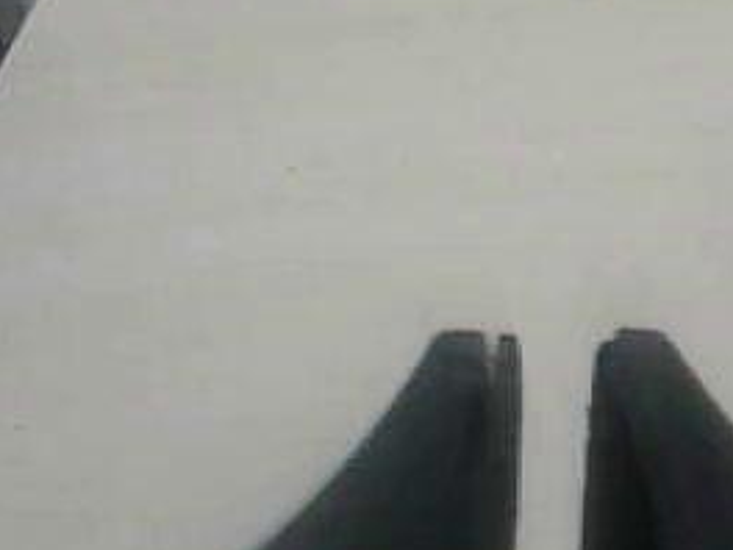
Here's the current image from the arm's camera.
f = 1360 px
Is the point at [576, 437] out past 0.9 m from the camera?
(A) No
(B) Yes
(A)
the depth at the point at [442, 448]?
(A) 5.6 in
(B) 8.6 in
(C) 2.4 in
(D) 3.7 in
(D)
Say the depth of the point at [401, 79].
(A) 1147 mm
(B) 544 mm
(B)
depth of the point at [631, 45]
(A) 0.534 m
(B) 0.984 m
(A)
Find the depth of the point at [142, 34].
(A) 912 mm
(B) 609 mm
(B)
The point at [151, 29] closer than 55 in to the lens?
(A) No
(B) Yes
(B)
